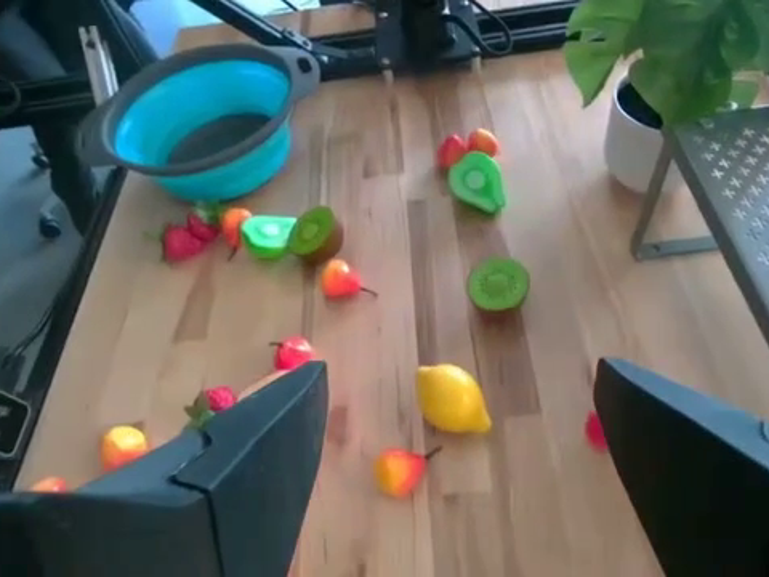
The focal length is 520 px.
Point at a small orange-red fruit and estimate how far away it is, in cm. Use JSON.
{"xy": [399, 470], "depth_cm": 34.2}
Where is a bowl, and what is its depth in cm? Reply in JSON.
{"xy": [202, 116], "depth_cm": 59.5}
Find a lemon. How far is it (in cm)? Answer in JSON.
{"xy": [452, 398], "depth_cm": 35.5}
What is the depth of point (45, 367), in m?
0.45
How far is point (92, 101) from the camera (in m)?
0.65
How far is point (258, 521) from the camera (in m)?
0.07
